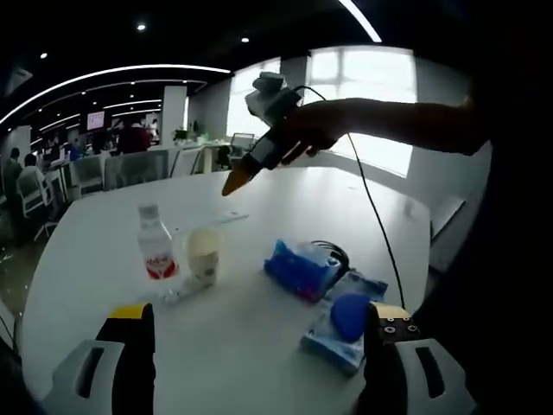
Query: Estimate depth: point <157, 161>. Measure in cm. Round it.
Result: Somewhere near 94 cm.
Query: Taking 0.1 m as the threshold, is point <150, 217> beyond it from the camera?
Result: Yes.
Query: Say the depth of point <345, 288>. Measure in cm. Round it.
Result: 32 cm or so.
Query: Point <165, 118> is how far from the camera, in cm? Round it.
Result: The camera is 389 cm from point <165, 118>.
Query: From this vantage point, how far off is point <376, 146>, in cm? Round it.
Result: 207 cm from the camera.
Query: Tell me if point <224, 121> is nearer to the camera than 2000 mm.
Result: No.
